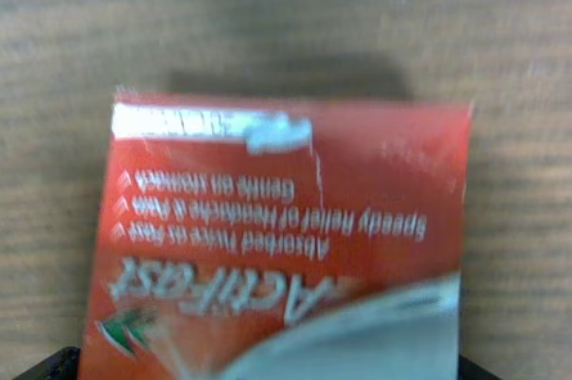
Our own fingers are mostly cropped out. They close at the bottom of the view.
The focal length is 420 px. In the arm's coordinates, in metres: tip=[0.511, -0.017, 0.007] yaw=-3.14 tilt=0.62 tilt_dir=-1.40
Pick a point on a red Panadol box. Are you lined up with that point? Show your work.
Red Panadol box: at (279, 245)
Going straight down, the gripper lands at: (241, 367)
Offset right in the picture ~ 0.009 m
Offset up in the picture ~ 0.025 m
Picture right, in the arm's axes = (cos(yaw), sin(yaw)) = (cos(-3.14), sin(-3.14)) = (-1.000, -0.002)
Picture up, in the arm's axes = (-sin(yaw), cos(yaw)) = (0.002, -1.000)
Move = offset right * picture right + offset up * picture up = 0.009 * (-1.000, -0.002) + 0.025 * (0.002, -1.000) = (-0.009, -0.025) m
Target = tip + move = (0.511, -0.017) + (-0.009, -0.025) = (0.502, -0.042) m
Length of the move = sqrt((-0.009)**2 + (-0.025)**2) = 0.027 m
Lined up (within 0.02 m)? 0.027 >= 0.02, so no
